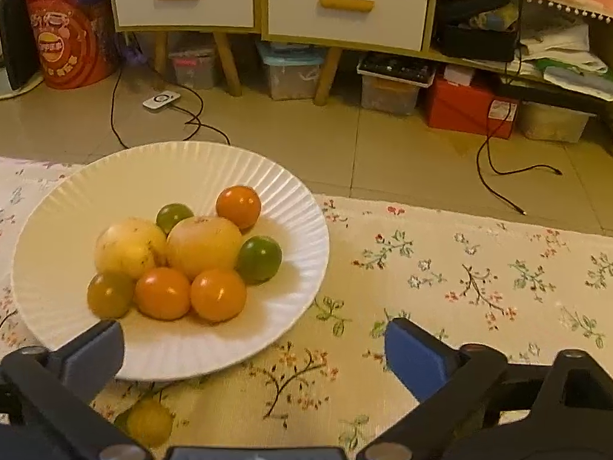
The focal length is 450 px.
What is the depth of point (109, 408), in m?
0.244
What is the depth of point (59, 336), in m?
0.236
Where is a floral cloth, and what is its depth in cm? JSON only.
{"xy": [532, 293], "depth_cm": 28.9}
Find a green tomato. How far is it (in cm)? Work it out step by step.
Pixel: (259, 257)
Endpoints: (259, 236), (259, 283)
Apparent size = 283 - 236 = 47 px
True size ≈ 2.9 cm
Distance from the camera = focal length · true size / apparent size = 450 · 2.9 / 47 = 27.8 cm
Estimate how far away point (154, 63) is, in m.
1.164
